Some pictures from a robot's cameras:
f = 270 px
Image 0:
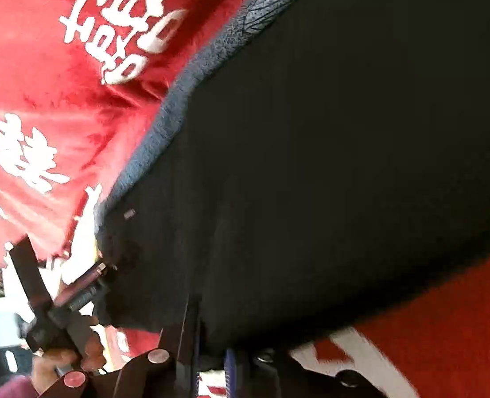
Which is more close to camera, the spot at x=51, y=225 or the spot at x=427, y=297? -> spot at x=427, y=297
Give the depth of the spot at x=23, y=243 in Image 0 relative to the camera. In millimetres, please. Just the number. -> 217
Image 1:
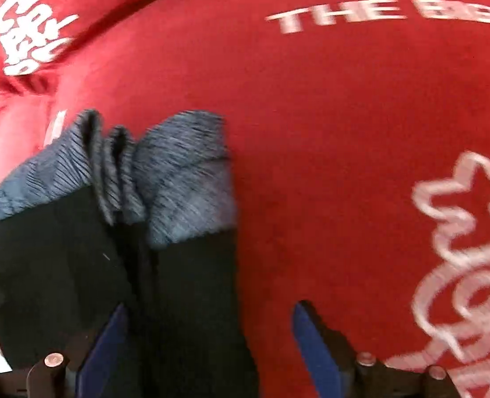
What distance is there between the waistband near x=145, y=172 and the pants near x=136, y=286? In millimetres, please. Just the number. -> 50
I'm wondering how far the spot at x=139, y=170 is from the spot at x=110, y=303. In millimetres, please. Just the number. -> 62
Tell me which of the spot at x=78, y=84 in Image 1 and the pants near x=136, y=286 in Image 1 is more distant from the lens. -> spot at x=78, y=84 in Image 1
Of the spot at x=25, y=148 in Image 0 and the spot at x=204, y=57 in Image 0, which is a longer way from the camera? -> spot at x=25, y=148 in Image 0
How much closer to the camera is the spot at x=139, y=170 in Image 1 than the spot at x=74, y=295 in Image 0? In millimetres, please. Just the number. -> 113
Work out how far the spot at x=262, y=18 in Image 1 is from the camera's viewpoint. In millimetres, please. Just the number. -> 176
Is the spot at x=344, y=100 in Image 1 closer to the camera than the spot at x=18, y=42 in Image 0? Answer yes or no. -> Yes
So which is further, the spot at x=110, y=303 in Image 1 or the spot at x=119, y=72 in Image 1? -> spot at x=119, y=72 in Image 1
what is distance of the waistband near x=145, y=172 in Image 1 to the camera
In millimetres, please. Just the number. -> 110
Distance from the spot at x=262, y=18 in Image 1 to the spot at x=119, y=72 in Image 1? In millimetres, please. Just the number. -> 145
